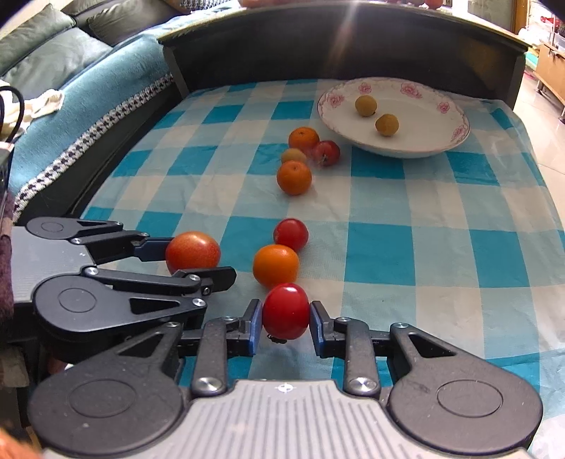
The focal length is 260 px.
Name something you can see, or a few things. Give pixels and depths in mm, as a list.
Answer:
- tomato (285, 311): 129 mm
- worktop (441, 225): 192 mm

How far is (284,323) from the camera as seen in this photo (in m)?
0.129

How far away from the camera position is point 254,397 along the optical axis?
52 millimetres

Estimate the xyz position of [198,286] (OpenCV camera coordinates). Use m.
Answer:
(-0.047, 0.023, 0.135)

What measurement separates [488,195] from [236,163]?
268mm

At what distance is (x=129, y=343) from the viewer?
0.071 m

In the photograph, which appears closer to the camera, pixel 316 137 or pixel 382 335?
pixel 382 335

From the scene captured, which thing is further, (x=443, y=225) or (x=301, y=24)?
(x=301, y=24)

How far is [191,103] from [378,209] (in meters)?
0.376

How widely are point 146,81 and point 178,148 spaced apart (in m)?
0.236

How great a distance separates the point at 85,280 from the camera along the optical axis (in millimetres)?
92

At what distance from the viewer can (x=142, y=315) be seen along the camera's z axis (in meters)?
0.094

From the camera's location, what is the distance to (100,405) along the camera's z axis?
38mm

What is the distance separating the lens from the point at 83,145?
0.289 m

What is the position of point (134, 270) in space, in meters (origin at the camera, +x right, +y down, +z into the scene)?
(-0.144, 0.025, 0.222)

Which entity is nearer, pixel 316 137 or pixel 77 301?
pixel 77 301

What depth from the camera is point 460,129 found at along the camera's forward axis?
0.713 feet

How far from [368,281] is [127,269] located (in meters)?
0.217
